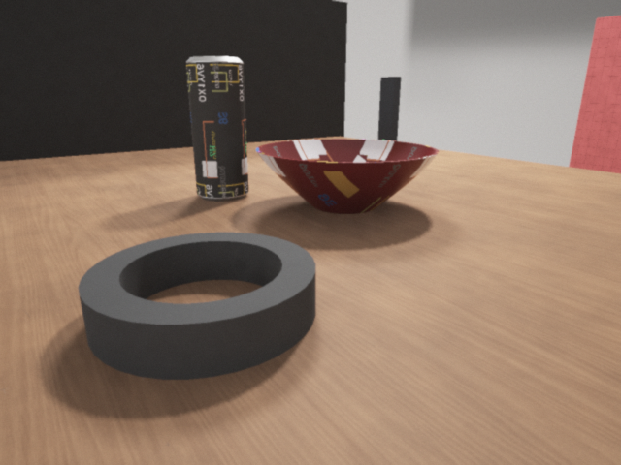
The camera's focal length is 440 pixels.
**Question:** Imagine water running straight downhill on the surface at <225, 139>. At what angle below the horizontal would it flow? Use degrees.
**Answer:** Roughly 90 degrees

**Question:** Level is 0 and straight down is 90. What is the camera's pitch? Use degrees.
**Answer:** Roughly 18 degrees

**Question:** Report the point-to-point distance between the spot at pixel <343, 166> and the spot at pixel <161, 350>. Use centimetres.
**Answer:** Roughly 20.4 centimeters

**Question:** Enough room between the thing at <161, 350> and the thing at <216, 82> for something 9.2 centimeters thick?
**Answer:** Yes

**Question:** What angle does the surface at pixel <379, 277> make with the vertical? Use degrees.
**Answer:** Roughly 90 degrees

